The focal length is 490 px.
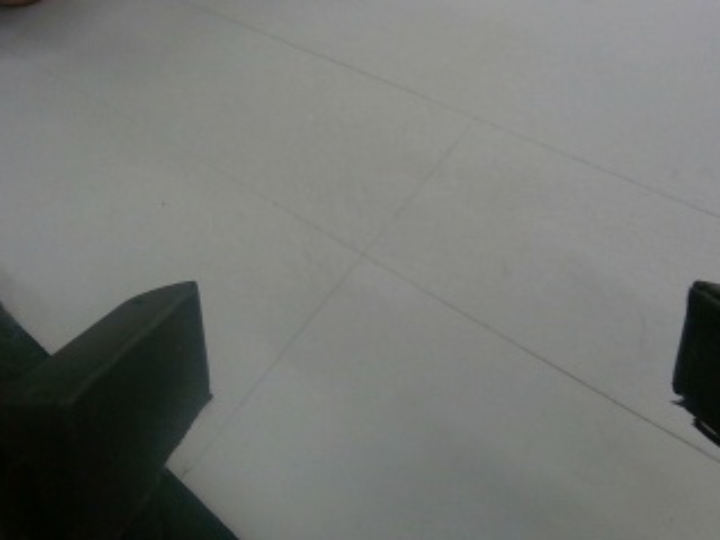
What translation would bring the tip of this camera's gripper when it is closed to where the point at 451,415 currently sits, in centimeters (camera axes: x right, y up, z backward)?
(1.5, -4.5, -5.9)

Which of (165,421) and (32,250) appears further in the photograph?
(32,250)

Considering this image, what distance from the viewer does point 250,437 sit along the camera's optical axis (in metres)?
0.181

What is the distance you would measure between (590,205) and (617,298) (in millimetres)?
44

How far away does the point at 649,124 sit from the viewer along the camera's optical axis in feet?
0.711

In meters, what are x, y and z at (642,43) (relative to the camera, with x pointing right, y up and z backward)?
(0.147, 0.118, -0.242)

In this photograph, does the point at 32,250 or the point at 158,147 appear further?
the point at 158,147

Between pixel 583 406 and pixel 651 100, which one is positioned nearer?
pixel 583 406

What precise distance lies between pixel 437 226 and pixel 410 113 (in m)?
0.070

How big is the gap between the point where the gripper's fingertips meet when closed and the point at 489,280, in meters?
0.089

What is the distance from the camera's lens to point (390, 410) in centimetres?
17.5

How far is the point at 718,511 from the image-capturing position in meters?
0.140

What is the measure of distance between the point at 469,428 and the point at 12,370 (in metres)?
0.177

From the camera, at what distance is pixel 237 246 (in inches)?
8.82

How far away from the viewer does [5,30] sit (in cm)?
34.6

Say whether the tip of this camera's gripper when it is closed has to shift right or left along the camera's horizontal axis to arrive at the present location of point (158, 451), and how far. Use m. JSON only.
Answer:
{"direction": "left", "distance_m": 0.048}

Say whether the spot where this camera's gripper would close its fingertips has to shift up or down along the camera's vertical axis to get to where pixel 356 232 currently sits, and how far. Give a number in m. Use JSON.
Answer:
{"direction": "up", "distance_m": 0.023}

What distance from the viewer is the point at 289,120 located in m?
0.258

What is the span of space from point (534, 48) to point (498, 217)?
0.112 m

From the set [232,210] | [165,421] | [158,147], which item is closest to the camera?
[165,421]

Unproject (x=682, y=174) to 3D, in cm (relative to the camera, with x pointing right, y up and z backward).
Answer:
(14.0, 4.1, -20.1)

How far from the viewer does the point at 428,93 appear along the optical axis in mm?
251

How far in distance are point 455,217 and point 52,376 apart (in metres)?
0.172

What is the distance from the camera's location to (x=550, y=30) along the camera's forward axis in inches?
10.20

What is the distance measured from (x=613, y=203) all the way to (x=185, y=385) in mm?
185

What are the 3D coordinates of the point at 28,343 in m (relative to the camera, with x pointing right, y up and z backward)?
(-0.137, -0.030, -0.213)

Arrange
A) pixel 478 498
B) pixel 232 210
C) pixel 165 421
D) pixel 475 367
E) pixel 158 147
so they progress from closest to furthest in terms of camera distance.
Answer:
pixel 165 421, pixel 478 498, pixel 475 367, pixel 232 210, pixel 158 147
